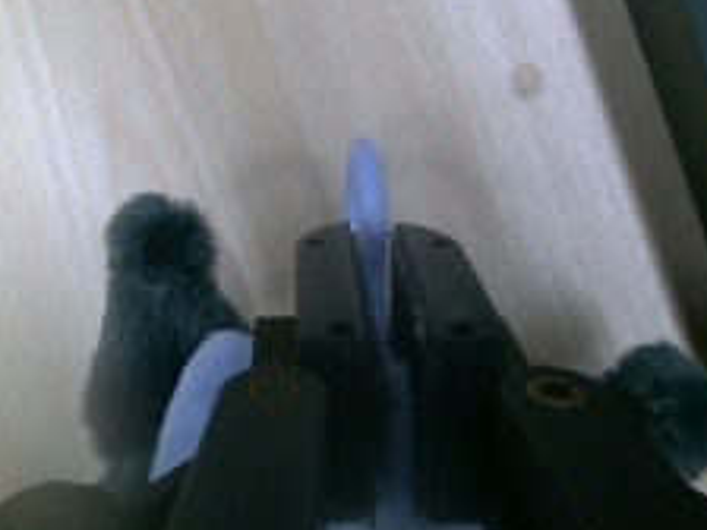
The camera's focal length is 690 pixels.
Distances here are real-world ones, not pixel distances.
* **distance pixel 538,39 to pixel 225,462:** 9.8 centimeters
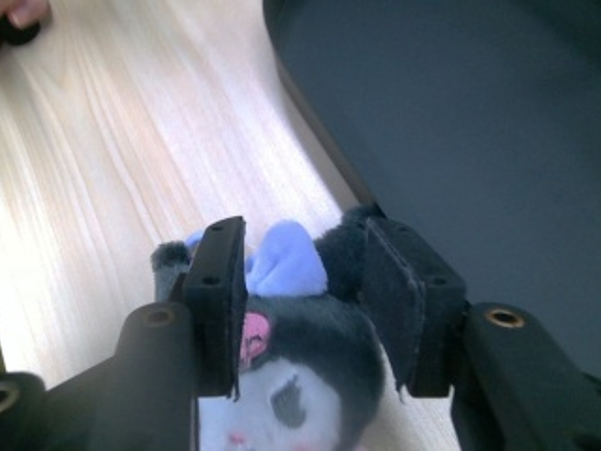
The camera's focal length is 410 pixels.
* **distance pixel 416,81 to pixel 98,342:** 18.5 centimeters
